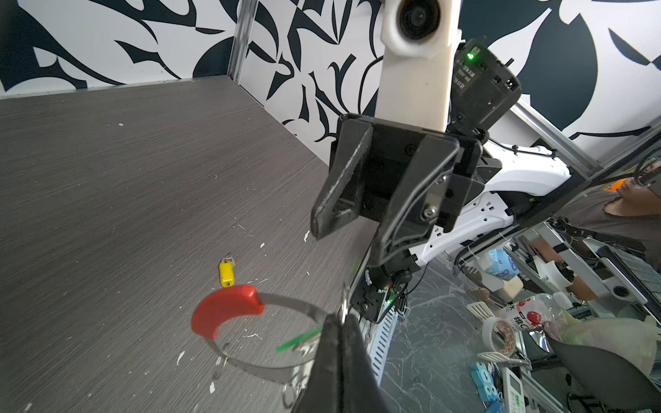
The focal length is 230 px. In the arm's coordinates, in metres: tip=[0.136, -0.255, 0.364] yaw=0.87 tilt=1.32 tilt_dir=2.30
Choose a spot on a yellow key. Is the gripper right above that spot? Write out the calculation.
Yellow key: at (226, 264)
Spot straight below the gripper: below the picture
Error right in the picture: about -0.052 m
Error up in the picture: about 0.201 m
Picture right, in the arm's axes = (cos(yaw), sin(yaw)) = (cos(0.87), sin(0.87)) = (0.645, 0.764)
Picture up, in the arm's axes = (-sin(yaw), cos(yaw)) = (-0.764, 0.645)
Move = error right * picture right + error up * picture up = -0.052 * (0.645, 0.764) + 0.201 * (-0.764, 0.645) = (-0.187, 0.090) m
Target = tip + move = (0.136, -0.255) + (-0.187, 0.090) = (-0.051, -0.165) m
Length of the move = sqrt((-0.187)^2 + 0.090^2) = 0.208 m
Lined up (within 0.02 m)? 0.208 >= 0.02, so no
